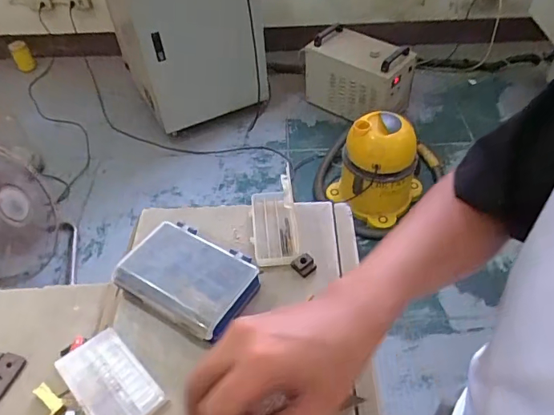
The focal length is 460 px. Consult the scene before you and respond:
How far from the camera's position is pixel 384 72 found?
2114 mm

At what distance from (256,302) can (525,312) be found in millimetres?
228

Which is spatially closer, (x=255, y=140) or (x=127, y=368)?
(x=127, y=368)

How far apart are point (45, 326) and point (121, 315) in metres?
0.23

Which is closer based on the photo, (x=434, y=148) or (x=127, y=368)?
(x=127, y=368)

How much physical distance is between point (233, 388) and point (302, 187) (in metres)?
1.77

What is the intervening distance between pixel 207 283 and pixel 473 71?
8.347ft

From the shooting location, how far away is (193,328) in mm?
402

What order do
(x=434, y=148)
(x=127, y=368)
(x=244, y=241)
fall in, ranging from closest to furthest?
(x=127, y=368), (x=244, y=241), (x=434, y=148)

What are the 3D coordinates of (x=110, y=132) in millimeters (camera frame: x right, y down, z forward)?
(-831, -375, 2356)

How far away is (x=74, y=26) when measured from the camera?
102.50 inches

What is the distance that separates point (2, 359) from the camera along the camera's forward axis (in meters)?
0.57

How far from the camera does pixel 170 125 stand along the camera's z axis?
2.31 meters

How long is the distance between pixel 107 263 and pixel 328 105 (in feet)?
4.25

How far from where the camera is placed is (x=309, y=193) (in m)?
2.00

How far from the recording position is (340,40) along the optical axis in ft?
7.30

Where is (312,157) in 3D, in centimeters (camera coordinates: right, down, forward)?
(16.6, -23.4, 215.3)

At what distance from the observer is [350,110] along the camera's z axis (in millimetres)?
2311

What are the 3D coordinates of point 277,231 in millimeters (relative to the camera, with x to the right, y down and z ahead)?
(1, 25, 487)

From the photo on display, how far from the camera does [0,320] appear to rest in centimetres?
60.9

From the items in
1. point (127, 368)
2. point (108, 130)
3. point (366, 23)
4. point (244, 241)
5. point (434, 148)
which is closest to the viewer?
point (127, 368)

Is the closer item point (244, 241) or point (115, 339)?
point (115, 339)

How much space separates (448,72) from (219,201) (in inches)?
56.62
